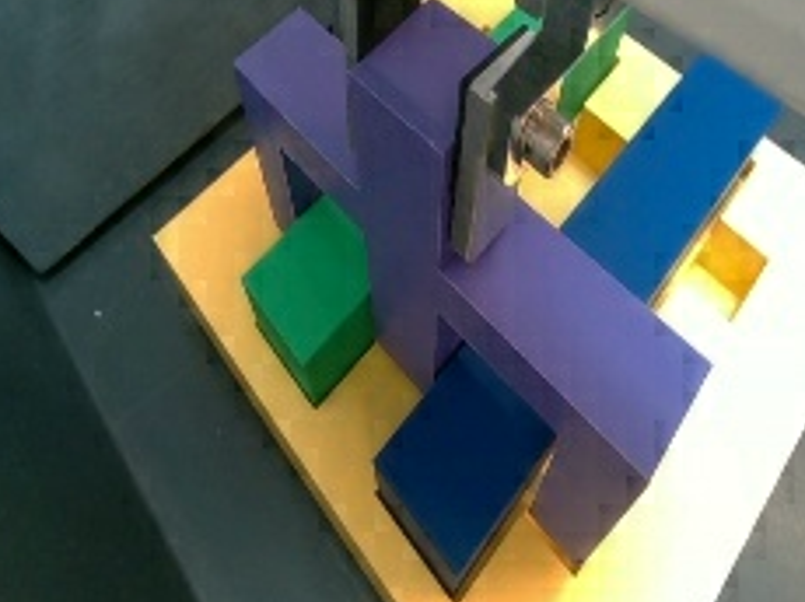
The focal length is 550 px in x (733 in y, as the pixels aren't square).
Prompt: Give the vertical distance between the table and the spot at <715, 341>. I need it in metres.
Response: 0.053 metres.

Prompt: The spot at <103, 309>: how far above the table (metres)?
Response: 0.000 metres.

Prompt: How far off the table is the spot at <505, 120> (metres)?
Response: 0.164 metres.

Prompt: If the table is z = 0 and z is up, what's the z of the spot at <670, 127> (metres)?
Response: 0.081 metres.

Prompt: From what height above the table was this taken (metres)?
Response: 0.248 metres.

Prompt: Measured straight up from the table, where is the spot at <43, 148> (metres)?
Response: 0.037 metres.

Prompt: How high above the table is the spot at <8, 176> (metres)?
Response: 0.037 metres.

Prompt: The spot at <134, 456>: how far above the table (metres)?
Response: 0.000 metres.

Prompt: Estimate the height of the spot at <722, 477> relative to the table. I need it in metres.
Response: 0.053 metres.

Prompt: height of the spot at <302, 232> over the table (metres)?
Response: 0.081 metres.

